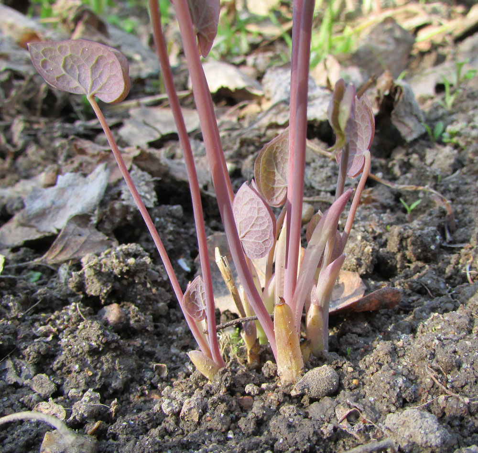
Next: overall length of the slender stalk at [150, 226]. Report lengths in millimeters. About 90 mm, I think.
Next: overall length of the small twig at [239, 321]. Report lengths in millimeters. About 35 mm, I think.
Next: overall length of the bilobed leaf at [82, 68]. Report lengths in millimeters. About 32 mm, I think.
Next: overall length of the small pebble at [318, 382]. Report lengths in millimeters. About 16 mm, I think.
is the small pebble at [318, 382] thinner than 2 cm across yep
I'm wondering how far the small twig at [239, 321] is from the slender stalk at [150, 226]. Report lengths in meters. I get 0.046 m.
